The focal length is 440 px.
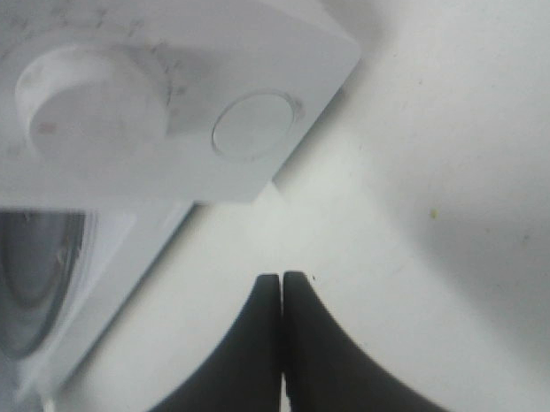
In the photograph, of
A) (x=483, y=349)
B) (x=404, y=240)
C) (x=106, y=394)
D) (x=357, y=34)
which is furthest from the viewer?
(x=106, y=394)

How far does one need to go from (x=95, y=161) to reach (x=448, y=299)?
0.126 meters

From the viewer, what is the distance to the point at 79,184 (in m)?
0.156

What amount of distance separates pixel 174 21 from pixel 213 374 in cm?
9.5

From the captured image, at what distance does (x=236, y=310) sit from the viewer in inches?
9.19

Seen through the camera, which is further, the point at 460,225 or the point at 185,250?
the point at 185,250

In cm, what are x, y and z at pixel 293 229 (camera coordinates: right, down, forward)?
(0.9, 1.1, 21.2)

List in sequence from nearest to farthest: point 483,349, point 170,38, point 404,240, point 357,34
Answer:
point 170,38 < point 483,349 < point 404,240 < point 357,34

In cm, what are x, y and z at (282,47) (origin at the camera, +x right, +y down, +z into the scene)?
(0.2, -5.3, 14.6)

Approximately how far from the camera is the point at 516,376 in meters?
0.141

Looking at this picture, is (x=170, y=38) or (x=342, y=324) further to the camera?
(x=342, y=324)

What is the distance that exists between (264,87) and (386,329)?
4.04 inches

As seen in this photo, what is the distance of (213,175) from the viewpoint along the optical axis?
0.600ft

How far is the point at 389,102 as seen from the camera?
18.1 centimetres

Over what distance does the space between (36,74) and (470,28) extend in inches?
5.58

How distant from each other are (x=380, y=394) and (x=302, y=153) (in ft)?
0.505

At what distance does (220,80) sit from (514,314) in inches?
4.74

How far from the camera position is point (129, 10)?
11.4cm

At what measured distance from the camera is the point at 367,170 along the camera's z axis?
0.186 m

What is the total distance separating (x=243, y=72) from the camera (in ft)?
0.479

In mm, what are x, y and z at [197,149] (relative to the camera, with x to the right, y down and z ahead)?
(-29, -21, 166)

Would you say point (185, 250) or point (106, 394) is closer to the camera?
point (185, 250)

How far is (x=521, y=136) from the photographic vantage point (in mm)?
145
